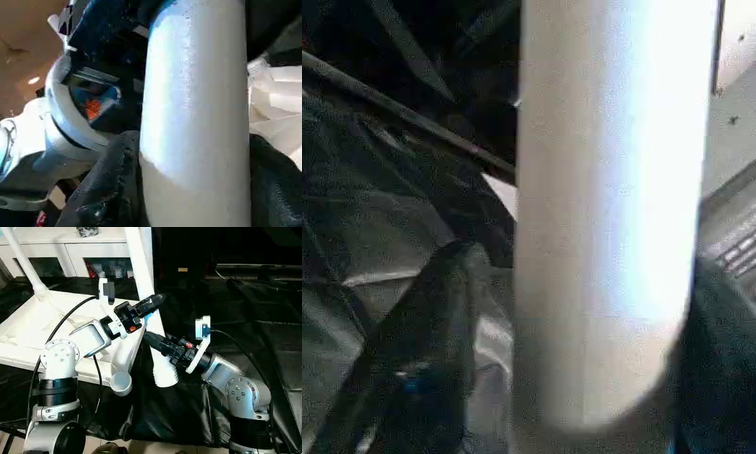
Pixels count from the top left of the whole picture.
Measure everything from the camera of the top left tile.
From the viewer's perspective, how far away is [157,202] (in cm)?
8.1

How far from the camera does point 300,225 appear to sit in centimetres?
6.2

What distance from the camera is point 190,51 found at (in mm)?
96

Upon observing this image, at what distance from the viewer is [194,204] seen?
0.077 meters

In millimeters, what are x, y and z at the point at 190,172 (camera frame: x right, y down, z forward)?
(12, 19, 81)

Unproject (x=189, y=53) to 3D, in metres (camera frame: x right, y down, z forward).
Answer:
(0.014, -0.022, 0.096)

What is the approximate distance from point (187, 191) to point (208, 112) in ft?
0.089

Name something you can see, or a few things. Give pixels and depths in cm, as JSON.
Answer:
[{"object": "tube", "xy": [196, 133], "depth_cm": 8.6}]

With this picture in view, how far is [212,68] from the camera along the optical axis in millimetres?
93

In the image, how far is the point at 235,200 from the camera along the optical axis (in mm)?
79

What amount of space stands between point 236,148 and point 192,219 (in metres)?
0.027

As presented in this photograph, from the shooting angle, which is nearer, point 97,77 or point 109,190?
point 109,190

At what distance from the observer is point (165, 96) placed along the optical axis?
0.094 m

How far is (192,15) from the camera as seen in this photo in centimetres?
10.0

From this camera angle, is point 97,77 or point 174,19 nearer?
point 174,19

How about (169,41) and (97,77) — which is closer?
(169,41)

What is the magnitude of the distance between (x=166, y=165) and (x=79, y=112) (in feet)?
0.337

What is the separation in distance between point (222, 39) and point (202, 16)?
0.011m
